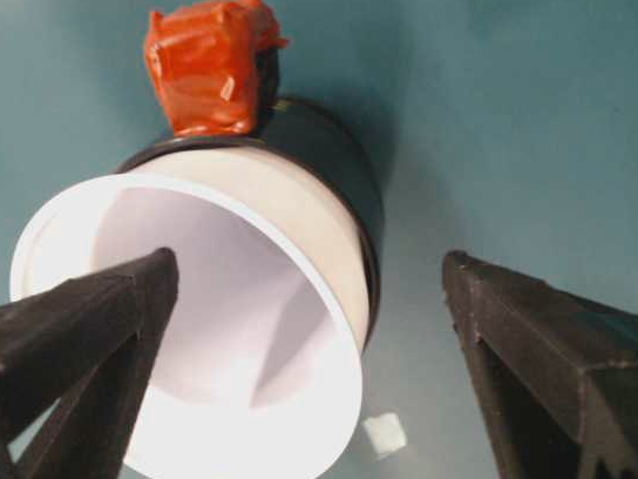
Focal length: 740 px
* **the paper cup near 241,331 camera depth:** 20.6 centimetres
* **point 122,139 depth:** 23.0 centimetres
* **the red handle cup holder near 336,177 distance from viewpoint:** 17.3 centimetres
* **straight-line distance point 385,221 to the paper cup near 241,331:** 5.7 centimetres
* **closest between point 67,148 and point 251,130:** Point 251,130
